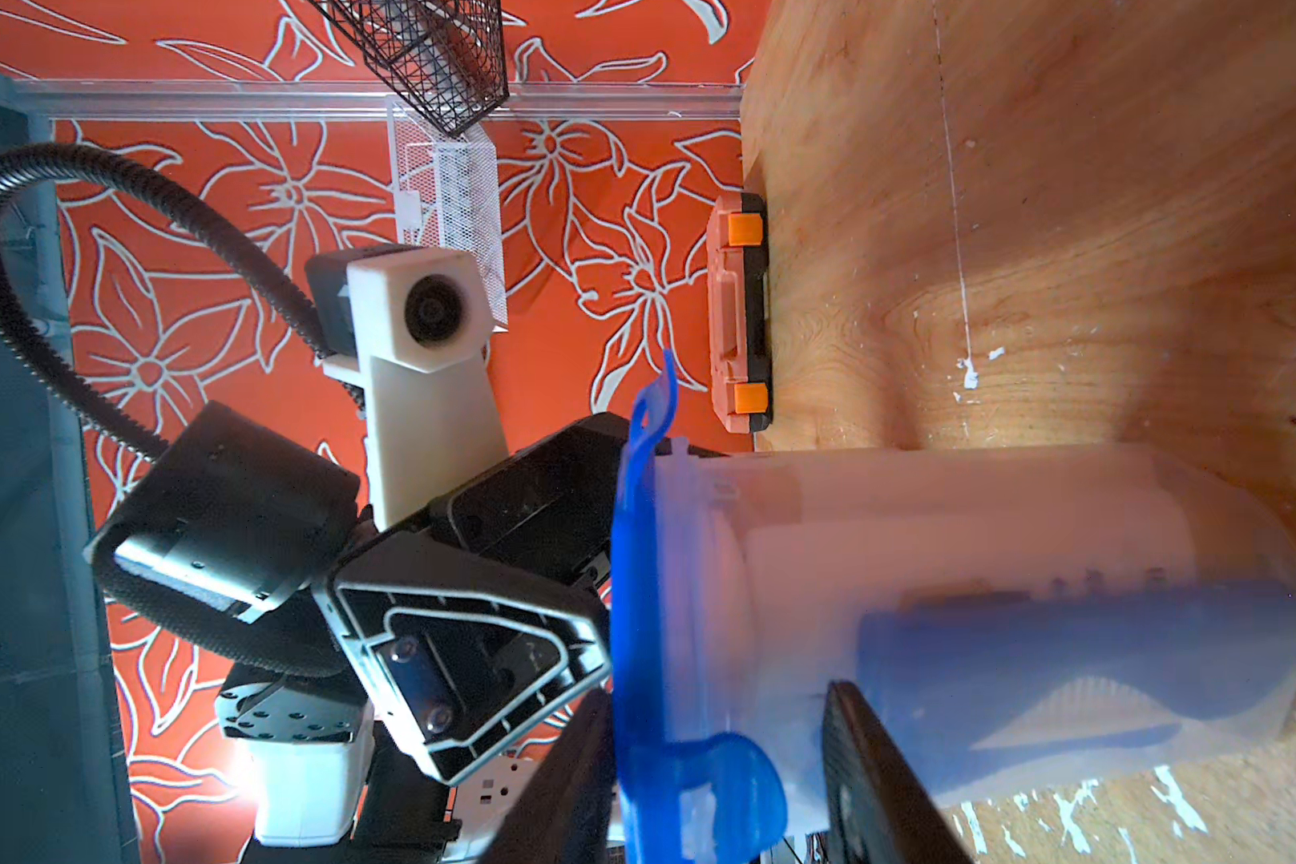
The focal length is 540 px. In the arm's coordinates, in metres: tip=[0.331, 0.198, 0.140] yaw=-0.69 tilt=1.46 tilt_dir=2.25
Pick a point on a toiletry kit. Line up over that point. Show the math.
Toiletry kit: at (1052, 664)
Spot straight below the gripper: (978, 694)
Gap right in the picture ~ -0.003 m
Gap up in the picture ~ 0.002 m
Picture right, in the arm's axes = (cos(yaw), sin(yaw)) = (cos(-0.69), sin(-0.69)) = (0.771, -0.637)
Picture up, in the arm's axes = (-sin(yaw), cos(yaw)) = (0.637, 0.771)
Move = gap right * picture right + gap up * picture up = -0.003 * (0.771, -0.637) + 0.002 * (0.637, 0.771) = (-0.001, 0.003) m
Target = tip + move = (0.331, 0.198) + (-0.001, 0.003) = (0.330, 0.201) m
Distance to move = sqrt((-0.001)**2 + 0.003**2) = 0.003 m
Lined up already (within 0.02 m)? 0.003 < 0.02, so yes
